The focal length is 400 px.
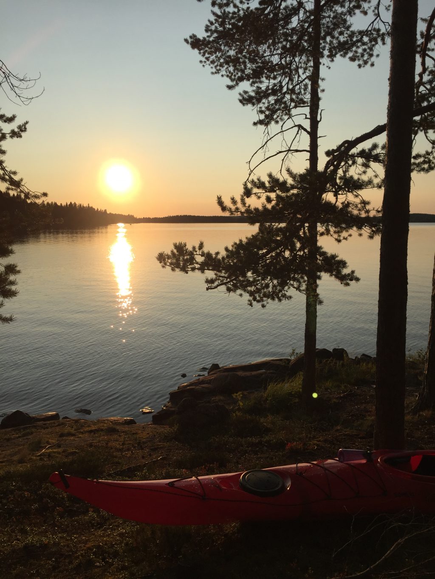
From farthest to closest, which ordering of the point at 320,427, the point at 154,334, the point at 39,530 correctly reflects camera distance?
1. the point at 154,334
2. the point at 320,427
3. the point at 39,530

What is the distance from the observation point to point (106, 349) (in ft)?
78.9

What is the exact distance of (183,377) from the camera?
1947 centimetres

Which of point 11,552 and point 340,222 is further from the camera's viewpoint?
point 340,222

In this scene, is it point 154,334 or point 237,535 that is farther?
point 154,334

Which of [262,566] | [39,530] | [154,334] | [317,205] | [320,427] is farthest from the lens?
[154,334]

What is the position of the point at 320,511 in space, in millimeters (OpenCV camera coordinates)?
(1282, 2765, 5012)

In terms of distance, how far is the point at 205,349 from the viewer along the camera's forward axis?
23.7m

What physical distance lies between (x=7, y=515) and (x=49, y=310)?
29.3m

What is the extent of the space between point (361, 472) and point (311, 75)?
829cm

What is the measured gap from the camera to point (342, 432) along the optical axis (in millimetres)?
8891

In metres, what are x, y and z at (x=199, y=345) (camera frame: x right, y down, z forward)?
(-1.08, 3.40, 24.58)

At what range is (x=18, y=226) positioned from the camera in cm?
901

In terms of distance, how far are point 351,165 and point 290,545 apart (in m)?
7.06

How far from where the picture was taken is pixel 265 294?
8875 millimetres

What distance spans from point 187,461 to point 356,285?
3664 cm

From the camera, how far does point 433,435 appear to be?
7797 mm

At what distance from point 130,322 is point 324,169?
2461 centimetres

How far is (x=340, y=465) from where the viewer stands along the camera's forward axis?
5609 millimetres

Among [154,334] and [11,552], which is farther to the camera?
[154,334]

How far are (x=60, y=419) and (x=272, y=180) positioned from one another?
1075 cm

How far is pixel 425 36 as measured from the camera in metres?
8.58

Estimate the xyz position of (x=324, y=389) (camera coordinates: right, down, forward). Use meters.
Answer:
(3.46, 3.23, 13.03)
